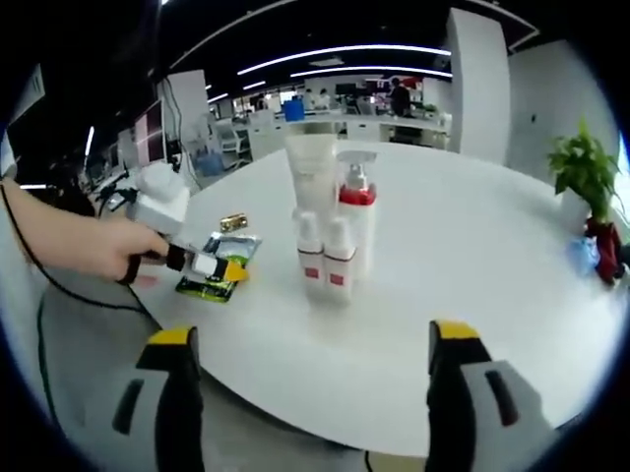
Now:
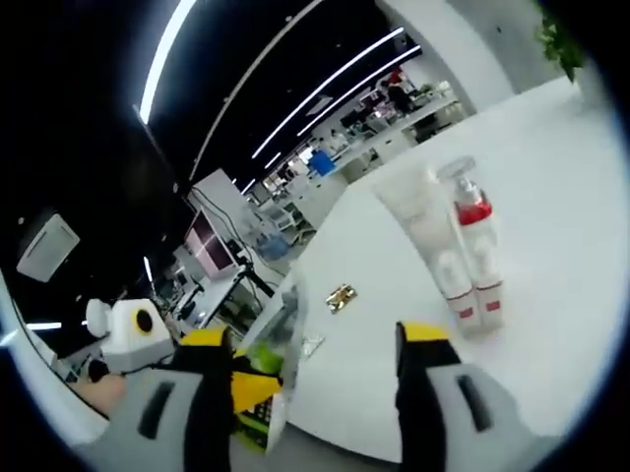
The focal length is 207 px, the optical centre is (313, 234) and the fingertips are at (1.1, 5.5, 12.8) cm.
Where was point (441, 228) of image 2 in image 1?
[322, 195]
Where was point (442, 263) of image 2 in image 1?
[302, 217]
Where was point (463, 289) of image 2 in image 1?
[312, 248]
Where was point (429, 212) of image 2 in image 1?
[317, 178]
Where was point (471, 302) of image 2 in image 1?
[318, 264]
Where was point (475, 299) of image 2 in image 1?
[322, 264]
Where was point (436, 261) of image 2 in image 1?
[300, 214]
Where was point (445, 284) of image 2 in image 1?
[299, 236]
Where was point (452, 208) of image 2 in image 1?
[339, 185]
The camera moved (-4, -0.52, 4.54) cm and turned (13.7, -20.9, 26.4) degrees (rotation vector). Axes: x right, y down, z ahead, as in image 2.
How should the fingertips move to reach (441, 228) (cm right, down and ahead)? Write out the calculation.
Match in image 1: (322, 195)
Lens distortion: too large to triangulate
Depth ~ 16.8 cm
Right of the camera ~ 12.1 cm
Down from the camera ~ -0.6 cm
From the fingertips = (right, down, depth) - fingertips = (12.1, -0.6, 16.8) - (1.1, 5.5, 12.8) = (11.0, -6.1, 4.0) cm
If I closed now, would that point be between the fingertips? no
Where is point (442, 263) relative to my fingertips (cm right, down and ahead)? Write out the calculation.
Match in image 1: (302, 217)
Lens distortion: too large to triangulate
Depth ~ 14.0 cm
Right of the camera ~ 10.3 cm
Down from the camera ~ 2.3 cm
From the fingertips = (right, down, depth) - fingertips = (10.3, 2.3, 14.0) - (1.1, 5.5, 12.8) = (9.2, -3.2, 1.2) cm
If I closed now, would that point be between the fingertips? no
